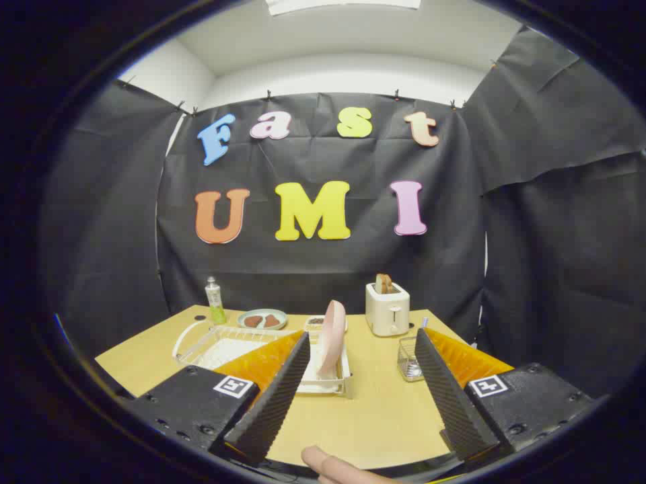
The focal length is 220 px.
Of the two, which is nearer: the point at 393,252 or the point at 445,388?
the point at 445,388

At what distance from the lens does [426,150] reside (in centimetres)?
95.9

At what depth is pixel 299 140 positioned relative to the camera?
99.3 centimetres

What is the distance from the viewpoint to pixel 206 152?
3.291 feet

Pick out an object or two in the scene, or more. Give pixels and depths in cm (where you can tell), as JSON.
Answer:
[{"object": "pale yellow wooden table", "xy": [379, 410]}, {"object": "pale green dish", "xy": [262, 318], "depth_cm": 80.8}, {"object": "white plastic dish rack", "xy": [329, 384], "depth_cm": 33.3}, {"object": "small wire mesh basket", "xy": [408, 359]}, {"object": "pink round plate", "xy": [332, 338]}, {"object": "cream two-slot toaster", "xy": [387, 310], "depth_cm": 63.8}]

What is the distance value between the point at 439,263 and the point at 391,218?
14.00 inches

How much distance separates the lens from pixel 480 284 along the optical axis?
0.894 meters

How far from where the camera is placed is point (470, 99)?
2.453 feet

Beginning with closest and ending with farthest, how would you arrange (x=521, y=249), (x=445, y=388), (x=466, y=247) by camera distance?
1. (x=445, y=388)
2. (x=521, y=249)
3. (x=466, y=247)

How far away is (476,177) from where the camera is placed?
89.7 centimetres

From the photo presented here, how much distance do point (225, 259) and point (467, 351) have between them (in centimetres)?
107.8

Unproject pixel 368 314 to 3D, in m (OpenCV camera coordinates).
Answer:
(0.162, 0.312, 0.759)

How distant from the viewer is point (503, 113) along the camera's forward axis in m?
0.535

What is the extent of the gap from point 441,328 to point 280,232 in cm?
81.9

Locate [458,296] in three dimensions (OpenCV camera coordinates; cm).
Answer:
(68.0, 32.1, 91.8)

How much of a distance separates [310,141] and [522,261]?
118.8cm

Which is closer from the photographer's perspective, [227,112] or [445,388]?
[445,388]

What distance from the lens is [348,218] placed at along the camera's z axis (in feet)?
3.242
